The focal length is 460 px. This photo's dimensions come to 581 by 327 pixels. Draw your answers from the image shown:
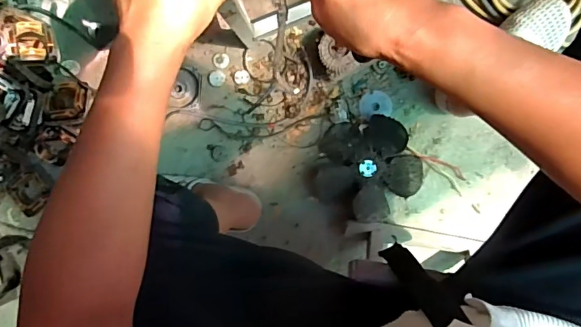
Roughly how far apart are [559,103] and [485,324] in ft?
0.683

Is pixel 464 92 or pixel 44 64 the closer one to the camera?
pixel 464 92

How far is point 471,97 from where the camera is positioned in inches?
11.92

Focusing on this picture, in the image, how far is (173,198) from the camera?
51.8 cm

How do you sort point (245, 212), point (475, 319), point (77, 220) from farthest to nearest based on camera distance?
1. point (245, 212)
2. point (475, 319)
3. point (77, 220)

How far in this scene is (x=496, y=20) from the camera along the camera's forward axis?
809 millimetres

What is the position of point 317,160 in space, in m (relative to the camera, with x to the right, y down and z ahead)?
(0.050, -0.007, 0.856)

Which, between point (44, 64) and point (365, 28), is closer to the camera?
point (365, 28)

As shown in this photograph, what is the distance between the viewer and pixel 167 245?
1.436 feet

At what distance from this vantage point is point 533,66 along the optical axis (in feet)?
0.949

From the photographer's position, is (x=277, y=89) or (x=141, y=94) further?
(x=277, y=89)

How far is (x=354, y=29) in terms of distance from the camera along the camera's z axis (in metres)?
0.323

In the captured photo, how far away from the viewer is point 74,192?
0.982 ft

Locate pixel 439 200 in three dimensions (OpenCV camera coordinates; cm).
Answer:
(27.6, 6.7, 86.3)

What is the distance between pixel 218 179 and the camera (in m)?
0.878

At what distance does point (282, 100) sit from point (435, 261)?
1.365 ft

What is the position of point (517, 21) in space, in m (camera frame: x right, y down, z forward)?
(0.378, -0.237, 0.770)

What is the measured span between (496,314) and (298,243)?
496 mm

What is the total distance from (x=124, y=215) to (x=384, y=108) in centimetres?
62.8

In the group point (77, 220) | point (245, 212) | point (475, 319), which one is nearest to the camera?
point (77, 220)

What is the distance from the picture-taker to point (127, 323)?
32.3 centimetres

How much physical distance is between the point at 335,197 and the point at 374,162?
96 mm

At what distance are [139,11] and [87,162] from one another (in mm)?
110
